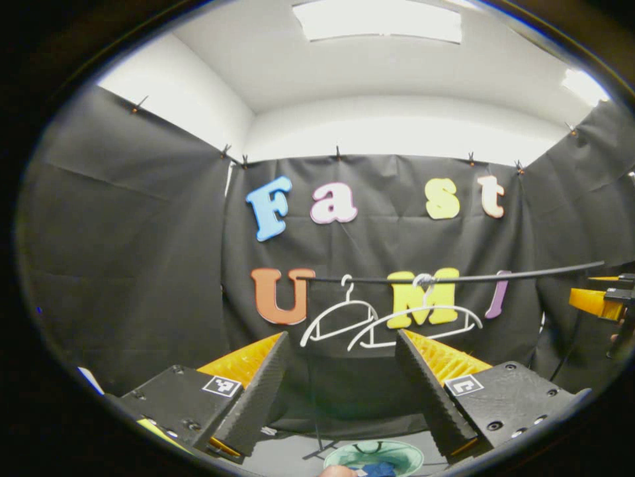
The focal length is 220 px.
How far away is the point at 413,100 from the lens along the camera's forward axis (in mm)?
1444

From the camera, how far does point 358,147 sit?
959 mm

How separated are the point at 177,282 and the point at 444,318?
1.059 m

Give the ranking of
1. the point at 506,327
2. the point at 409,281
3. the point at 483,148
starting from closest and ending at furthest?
the point at 409,281 < the point at 506,327 < the point at 483,148

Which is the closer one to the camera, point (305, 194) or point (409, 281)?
point (409, 281)

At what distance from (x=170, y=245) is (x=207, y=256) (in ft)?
0.614

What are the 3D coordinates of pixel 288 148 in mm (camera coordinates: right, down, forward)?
(-262, -835, 1594)

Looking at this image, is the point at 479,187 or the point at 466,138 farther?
the point at 466,138

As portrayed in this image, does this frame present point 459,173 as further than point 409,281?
Yes

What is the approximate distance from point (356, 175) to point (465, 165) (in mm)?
568

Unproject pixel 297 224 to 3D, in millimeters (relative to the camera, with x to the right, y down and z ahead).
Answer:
(-84, -66, 896)

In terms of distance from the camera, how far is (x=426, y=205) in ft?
2.656

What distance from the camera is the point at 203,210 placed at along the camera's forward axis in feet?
2.670

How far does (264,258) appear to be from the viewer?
89.6 centimetres

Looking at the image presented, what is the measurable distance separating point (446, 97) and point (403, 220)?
1709mm

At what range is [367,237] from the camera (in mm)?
846

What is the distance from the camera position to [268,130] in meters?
1.698

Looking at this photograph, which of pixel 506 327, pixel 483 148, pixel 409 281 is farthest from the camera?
pixel 483 148

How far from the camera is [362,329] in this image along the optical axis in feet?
2.536

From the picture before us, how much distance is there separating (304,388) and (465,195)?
128.4cm

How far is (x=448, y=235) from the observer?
76.8 cm

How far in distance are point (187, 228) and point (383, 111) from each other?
1.782 meters

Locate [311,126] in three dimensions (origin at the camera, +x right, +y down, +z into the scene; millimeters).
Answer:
(-86, -1094, 1589)
